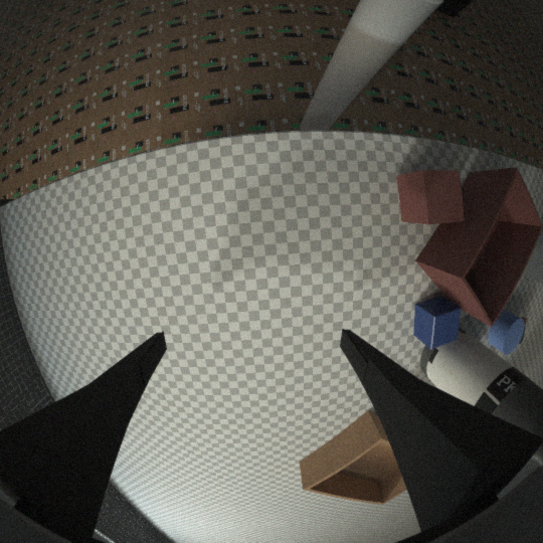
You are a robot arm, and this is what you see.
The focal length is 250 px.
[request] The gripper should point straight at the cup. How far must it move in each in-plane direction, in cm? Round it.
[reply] right by 34, up by 4
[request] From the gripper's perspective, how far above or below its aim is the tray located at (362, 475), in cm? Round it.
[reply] down by 29
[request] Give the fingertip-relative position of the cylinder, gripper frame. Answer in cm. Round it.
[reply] right by 30, down by 4, forward by 3
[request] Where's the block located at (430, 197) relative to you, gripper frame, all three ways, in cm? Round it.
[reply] right by 13, up by 9, forward by 2
